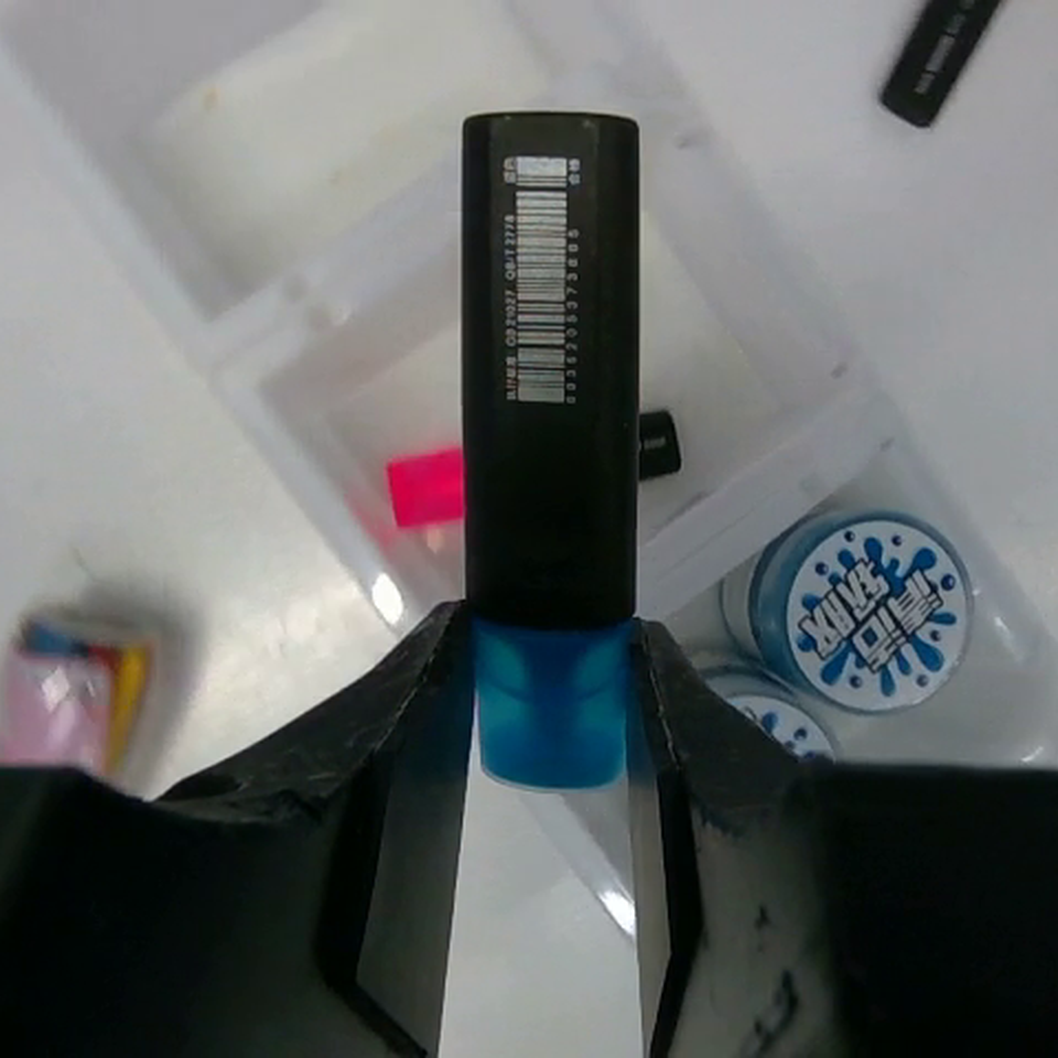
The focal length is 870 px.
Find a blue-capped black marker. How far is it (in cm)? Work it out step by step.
Position in the image: (549, 177)
Edge pixels: (463, 450), (638, 450)
Size in pixels = 638 - 463 = 175 px
Physical size ≈ 2.6 cm
Depth = focal length * physical size / size in pixels = 870 * 2.6 / 175 = 12.9 cm
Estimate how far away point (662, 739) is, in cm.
8.9
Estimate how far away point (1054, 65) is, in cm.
33.9
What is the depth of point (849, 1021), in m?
0.028
